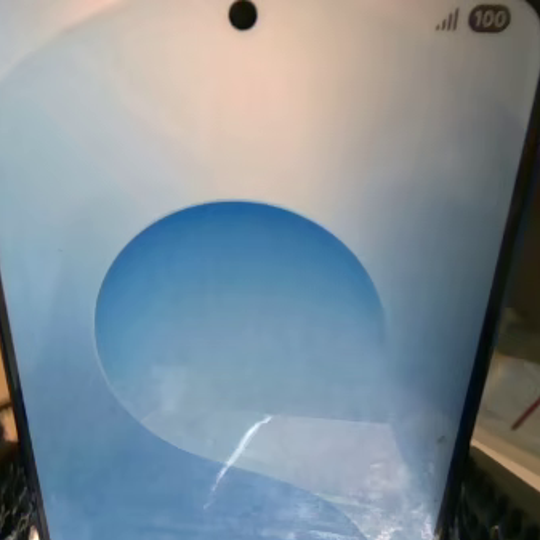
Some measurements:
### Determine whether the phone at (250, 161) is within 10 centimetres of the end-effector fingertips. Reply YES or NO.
YES.

